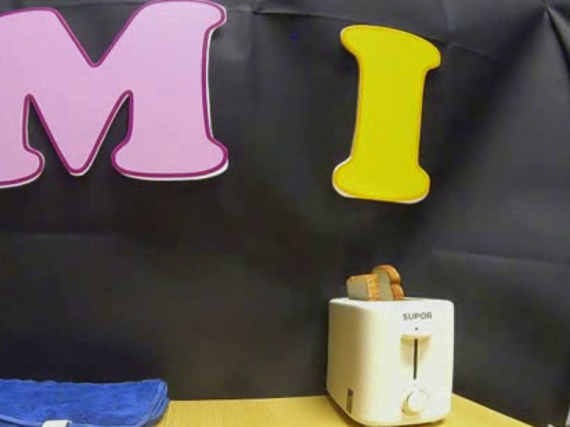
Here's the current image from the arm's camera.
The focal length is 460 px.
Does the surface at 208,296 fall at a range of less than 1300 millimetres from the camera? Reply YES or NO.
YES
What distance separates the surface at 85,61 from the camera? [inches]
21.6 inches
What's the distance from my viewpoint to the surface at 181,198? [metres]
0.597 metres
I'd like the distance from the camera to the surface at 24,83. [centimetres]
52.5 centimetres
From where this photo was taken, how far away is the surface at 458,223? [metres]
0.635 metres
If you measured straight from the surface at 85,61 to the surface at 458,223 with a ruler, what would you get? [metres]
0.594 metres
